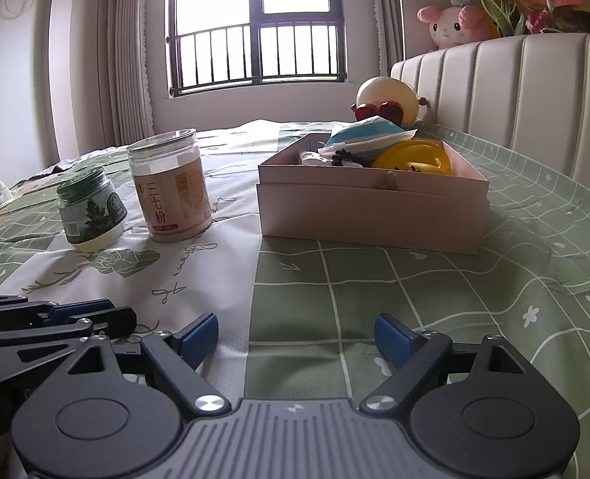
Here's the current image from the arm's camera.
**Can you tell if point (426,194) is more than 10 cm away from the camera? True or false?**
True

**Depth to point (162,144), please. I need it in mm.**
Approx. 234 mm

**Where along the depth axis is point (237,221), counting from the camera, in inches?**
Approx. 11.6 in

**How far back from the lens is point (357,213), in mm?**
Approx. 233 mm

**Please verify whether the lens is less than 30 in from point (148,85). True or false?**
False

